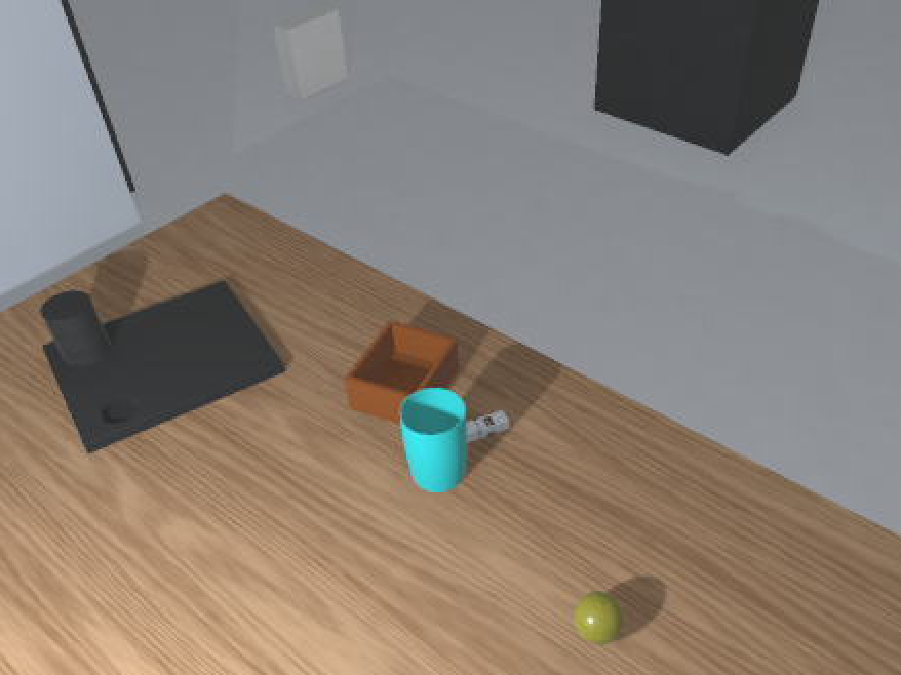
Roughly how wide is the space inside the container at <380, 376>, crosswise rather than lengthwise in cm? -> About 6.7 centimetres
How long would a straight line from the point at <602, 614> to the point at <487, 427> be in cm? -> About 23.5 centimetres
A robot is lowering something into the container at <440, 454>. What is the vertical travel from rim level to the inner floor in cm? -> About 7.3 centimetres
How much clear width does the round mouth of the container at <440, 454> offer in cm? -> About 5.5 centimetres
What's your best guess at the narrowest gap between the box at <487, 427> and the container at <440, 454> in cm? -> About 0.8 centimetres
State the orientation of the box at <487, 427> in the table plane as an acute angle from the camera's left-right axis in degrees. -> About 22°
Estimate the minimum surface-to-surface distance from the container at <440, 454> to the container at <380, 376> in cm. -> About 2.8 centimetres
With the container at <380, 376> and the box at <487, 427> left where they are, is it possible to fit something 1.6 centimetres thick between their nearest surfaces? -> Yep
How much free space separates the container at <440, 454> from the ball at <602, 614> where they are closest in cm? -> About 16.5 centimetres
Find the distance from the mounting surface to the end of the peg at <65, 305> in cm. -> About 6.2 centimetres
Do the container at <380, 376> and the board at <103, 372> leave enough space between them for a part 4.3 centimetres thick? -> Yep
